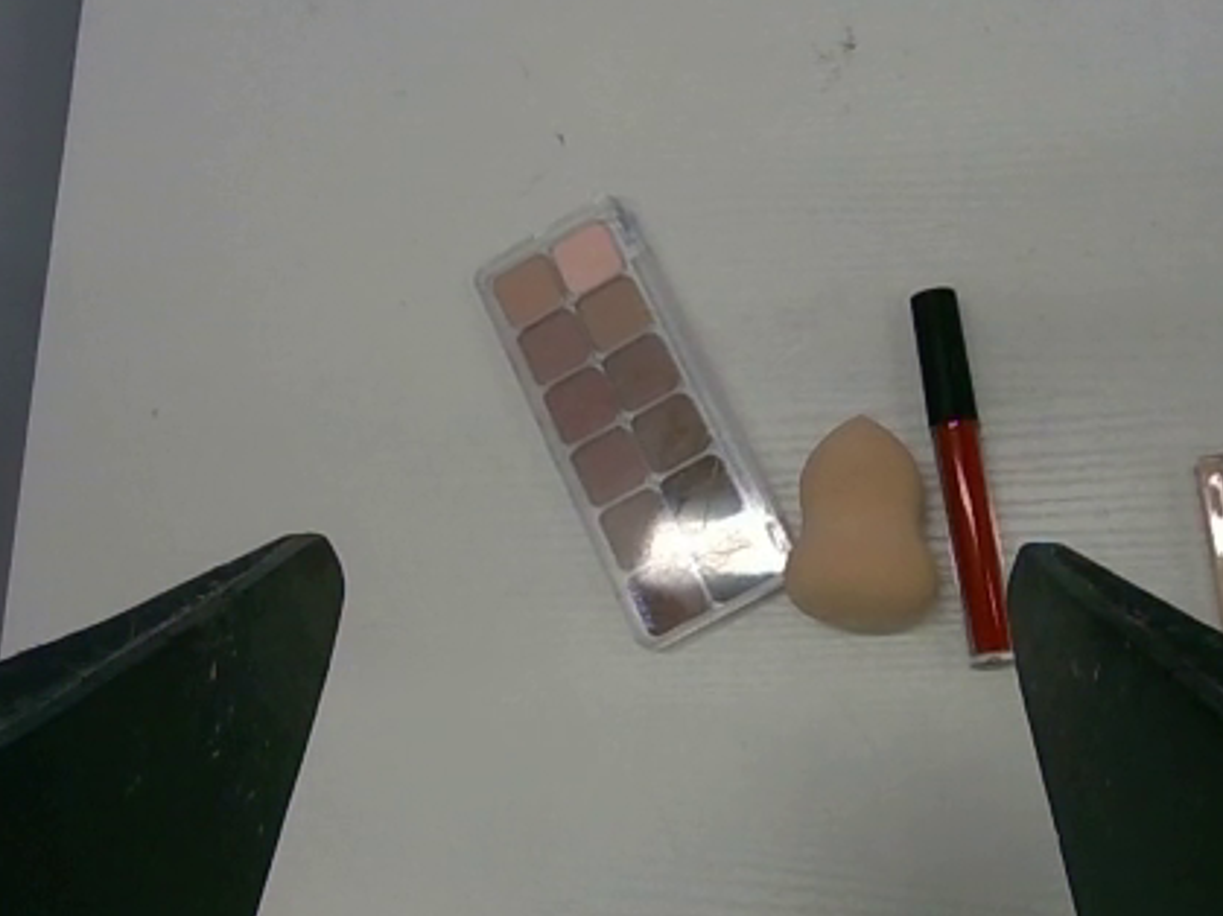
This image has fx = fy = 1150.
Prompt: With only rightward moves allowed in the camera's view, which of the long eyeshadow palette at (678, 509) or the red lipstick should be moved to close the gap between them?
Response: the long eyeshadow palette

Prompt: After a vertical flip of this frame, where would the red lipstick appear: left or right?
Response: right

